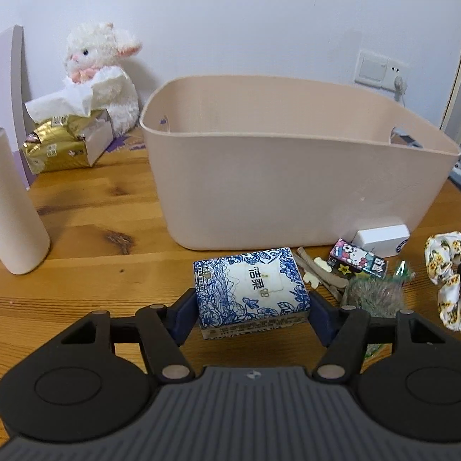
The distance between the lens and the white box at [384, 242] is 22.5 cm.
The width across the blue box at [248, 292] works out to 5.8 cm.
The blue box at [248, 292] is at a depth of 14.0 cm.
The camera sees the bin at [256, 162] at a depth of 16.2 cm.
